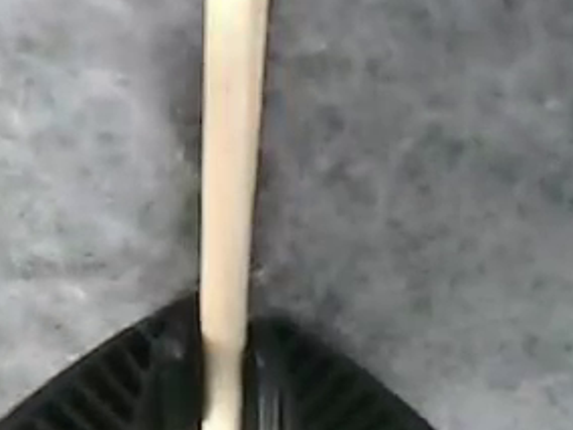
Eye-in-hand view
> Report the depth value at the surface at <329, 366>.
0.113 m
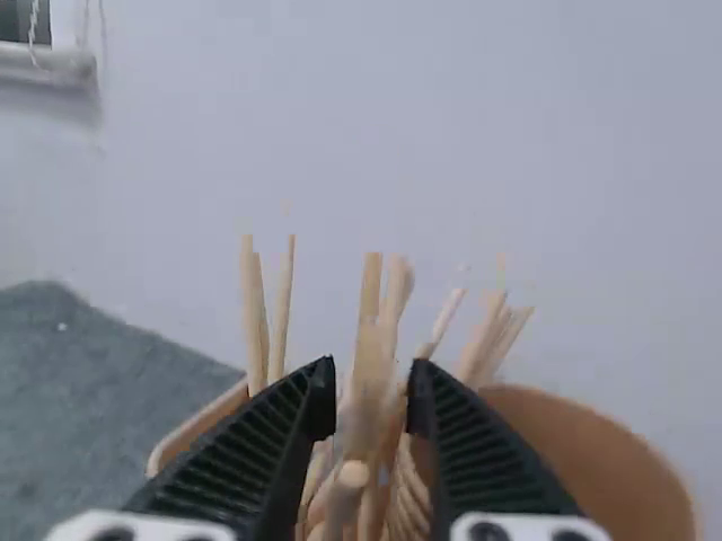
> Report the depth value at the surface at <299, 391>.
0.112 m
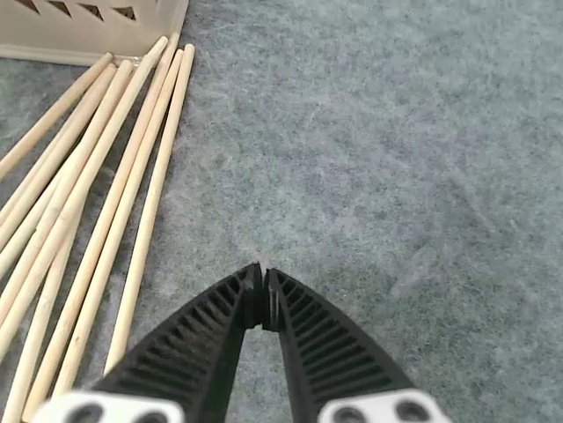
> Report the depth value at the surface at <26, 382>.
0.150 m
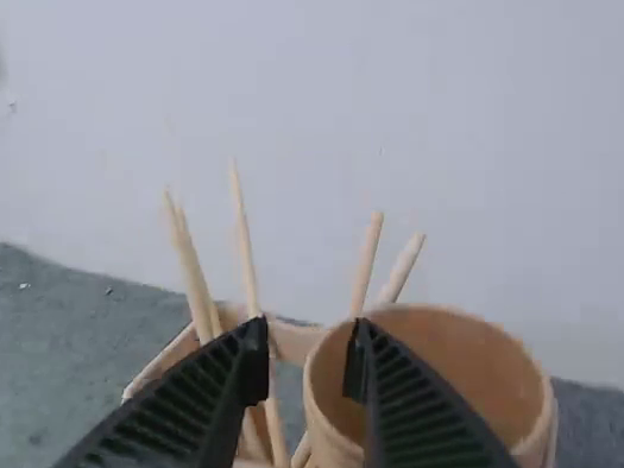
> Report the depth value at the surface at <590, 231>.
0.353 m
